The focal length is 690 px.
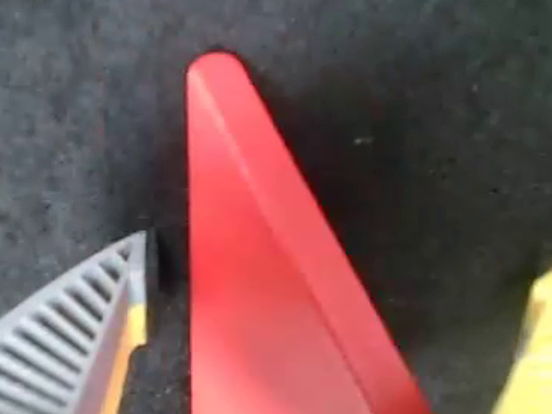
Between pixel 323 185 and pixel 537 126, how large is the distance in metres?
0.032

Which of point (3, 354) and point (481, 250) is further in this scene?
point (481, 250)

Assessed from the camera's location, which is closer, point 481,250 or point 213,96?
point 213,96

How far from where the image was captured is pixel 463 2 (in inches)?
3.67

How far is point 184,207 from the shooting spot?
0.350 feet

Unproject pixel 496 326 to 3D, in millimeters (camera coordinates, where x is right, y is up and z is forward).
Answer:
(39, -21, 132)

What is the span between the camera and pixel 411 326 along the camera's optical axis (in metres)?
0.130

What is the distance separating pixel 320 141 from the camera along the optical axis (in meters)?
0.104

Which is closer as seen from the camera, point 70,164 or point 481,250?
point 70,164

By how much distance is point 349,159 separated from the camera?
0.349 ft

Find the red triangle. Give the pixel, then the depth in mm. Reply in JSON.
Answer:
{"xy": [260, 338], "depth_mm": 106}

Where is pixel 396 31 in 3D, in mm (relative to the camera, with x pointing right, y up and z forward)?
(16, 24, 94)

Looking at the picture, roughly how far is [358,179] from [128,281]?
0.039m

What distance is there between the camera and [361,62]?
96mm

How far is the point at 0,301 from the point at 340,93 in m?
0.064

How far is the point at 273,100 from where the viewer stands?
98mm

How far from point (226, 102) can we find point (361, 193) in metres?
0.029

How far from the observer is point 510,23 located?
9.6cm
